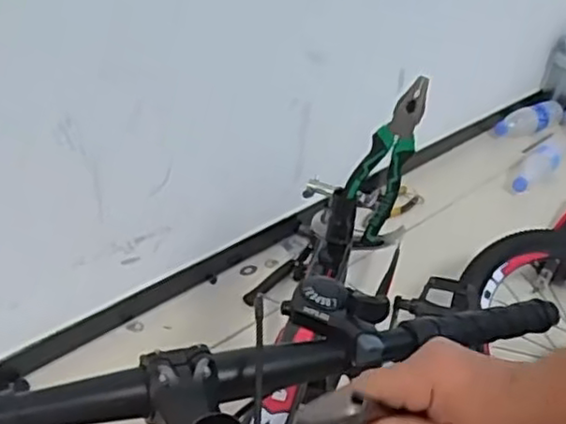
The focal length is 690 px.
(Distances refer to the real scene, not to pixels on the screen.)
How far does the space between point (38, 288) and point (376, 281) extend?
52.8cm

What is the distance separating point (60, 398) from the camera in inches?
14.91

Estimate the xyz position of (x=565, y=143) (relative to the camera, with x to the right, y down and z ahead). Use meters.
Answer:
(0.726, -0.175, 1.756)

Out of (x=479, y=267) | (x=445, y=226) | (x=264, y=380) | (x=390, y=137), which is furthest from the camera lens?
(x=445, y=226)

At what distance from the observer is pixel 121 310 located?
1.093m

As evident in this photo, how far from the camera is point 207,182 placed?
1.117m

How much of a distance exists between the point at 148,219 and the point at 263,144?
0.786 feet

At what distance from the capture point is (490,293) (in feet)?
3.527

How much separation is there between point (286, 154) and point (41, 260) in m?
0.456

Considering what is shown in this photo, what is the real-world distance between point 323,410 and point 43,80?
0.580 meters

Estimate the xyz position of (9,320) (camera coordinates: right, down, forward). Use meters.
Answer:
(-0.356, 0.144, 0.925)

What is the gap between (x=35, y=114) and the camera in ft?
2.705

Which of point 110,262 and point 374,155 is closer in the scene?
point 374,155

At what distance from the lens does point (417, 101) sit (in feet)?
2.343

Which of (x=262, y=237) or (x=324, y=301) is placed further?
(x=262, y=237)

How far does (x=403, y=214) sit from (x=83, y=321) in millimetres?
703

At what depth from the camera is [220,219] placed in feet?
3.843

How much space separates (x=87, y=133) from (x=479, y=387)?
656 millimetres

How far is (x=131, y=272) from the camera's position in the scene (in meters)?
1.075

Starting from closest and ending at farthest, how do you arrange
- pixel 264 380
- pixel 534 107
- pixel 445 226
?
pixel 264 380, pixel 445 226, pixel 534 107

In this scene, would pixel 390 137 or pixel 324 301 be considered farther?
pixel 390 137

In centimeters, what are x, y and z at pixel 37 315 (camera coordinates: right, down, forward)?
(-32.9, 14.2, 95.3)

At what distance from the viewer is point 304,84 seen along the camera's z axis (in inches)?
44.33
